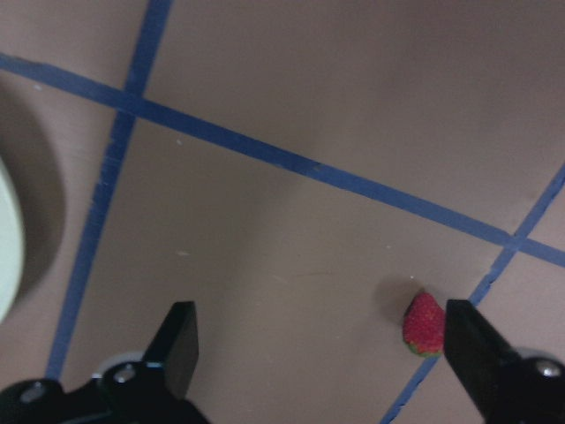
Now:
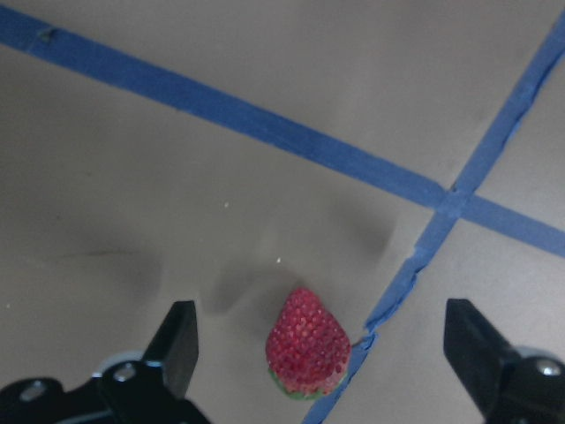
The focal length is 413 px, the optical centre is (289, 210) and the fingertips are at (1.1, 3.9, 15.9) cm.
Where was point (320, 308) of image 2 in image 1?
[436, 304]
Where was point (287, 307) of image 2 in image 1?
[417, 303]
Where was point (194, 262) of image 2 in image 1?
[365, 278]
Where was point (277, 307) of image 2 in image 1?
[407, 304]
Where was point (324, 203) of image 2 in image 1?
[441, 244]
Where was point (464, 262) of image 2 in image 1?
[520, 277]
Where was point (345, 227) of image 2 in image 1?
[451, 257]
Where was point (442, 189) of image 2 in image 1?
[508, 235]
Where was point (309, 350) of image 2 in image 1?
[434, 327]
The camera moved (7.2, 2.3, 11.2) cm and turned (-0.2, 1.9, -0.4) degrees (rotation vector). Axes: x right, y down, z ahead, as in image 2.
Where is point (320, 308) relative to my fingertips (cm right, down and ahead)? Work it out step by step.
In image 1: (436, 304)
Lens distortion: small
Corrected for the turn = (436, 304) rotated by (0.2, -1.9, 0.4) degrees = (420, 302)
Parallax in x = 420 - 320 = 100 px
Pixels from centre = 420 - 289 = 131 px
Depth = (focal length * move right - pixels from centre * move ahead) / parallax = (413 * 7.2 - 131 * 11.2) / 100 = (2973.6 - 1467.2) / 100 = 1506.4 / 100 = 15.1 cm
Right of the camera = (x - centre x) * depth / focal length = (320 - 289) * 15.1 / 413 = 1.1 cm
Down from the camera = (y - centre y) * depth / focal length = (308 - 210) * 15.1 / 413 = 3.6 cm
From the fingertips = (right, down, depth) - fingertips = (1.1, 3.6, 15.1) - (1.1, 3.9, 15.9) = (0.0, -0.3, -0.8) cm
Between the fingers? yes
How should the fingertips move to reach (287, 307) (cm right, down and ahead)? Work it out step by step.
In image 1: (417, 303)
Lens distortion: small
Corrected for the turn = (417, 303) rotated by (0.2, -1.9, 0.4) degrees = (401, 301)
Parallax in x = 401 - 287 = 114 px
Pixels from centre = 401 - 289 = 112 px
Depth = (focal length * move right - pixels from centre * move ahead) / parallax = (413 * 7.2 - 112 * 11.2) / 114 = (2973.6 - 1254.4) / 114 = 1719.2 / 114 = 15.1 cm
Right of the camera = (x - centre x) * depth / focal length = (287 - 289) * 15.1 / 413 = -0.1 cm
Down from the camera = (y - centre y) * depth / focal length = (307 - 210) * 15.1 / 413 = 3.5 cm
From the fingertips = (right, down, depth) - fingertips = (-0.1, 3.5, 15.1) - (1.1, 3.9, 15.9) = (-1.2, -0.4, -0.8) cm
Between the fingers? yes
